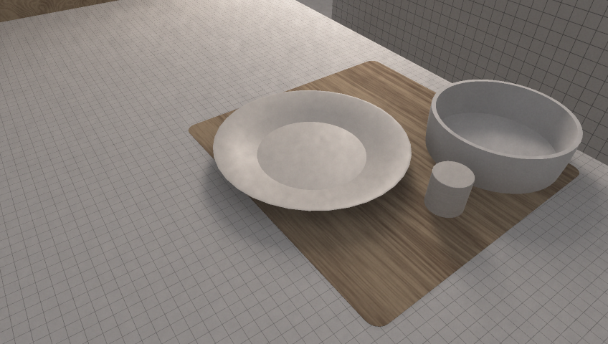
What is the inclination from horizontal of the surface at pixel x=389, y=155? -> About 23 deg.
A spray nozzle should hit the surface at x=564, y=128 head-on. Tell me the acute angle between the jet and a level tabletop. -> About 2 deg.
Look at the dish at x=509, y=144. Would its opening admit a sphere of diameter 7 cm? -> Yes.
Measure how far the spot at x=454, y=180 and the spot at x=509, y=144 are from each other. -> About 14 cm.
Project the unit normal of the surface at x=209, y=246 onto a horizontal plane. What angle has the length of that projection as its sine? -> About 0 deg.
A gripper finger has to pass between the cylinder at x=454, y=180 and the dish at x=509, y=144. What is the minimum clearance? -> About 2 cm.
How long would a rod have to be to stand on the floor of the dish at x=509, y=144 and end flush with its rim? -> About 4 cm.
